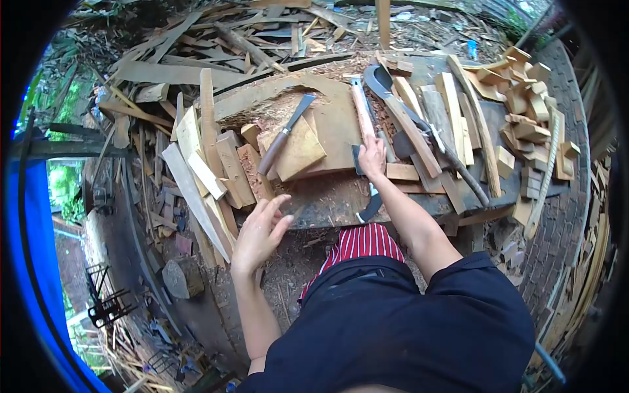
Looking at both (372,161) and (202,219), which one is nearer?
(372,161)

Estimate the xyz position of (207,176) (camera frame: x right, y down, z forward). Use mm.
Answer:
(-363, -68, 602)

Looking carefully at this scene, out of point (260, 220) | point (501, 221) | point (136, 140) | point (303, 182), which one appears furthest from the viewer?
point (136, 140)

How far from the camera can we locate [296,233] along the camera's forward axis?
1.392m

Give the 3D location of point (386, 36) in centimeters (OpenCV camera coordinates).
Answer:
(44.8, -103.3, 92.3)

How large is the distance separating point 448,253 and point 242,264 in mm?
305

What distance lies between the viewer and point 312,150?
511mm

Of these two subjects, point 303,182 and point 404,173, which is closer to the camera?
point 404,173

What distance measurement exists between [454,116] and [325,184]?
546 millimetres

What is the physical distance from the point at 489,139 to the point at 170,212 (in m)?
2.195

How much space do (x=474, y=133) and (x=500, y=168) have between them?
229mm

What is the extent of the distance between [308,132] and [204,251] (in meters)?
0.596

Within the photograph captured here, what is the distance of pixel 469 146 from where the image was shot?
1.879ft

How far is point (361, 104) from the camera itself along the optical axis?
0.621 metres

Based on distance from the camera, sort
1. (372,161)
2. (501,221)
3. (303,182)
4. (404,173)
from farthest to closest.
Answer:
(501,221) → (303,182) → (404,173) → (372,161)

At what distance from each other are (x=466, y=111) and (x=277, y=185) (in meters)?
0.805

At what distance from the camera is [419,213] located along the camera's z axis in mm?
343

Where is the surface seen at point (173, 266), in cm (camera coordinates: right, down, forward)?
(-120.3, 58.3, 130.7)

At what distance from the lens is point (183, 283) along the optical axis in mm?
1267

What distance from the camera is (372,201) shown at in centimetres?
65.2

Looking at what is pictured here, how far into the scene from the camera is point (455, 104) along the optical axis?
0.545m

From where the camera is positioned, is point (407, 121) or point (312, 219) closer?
point (407, 121)

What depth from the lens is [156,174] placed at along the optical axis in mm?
1331
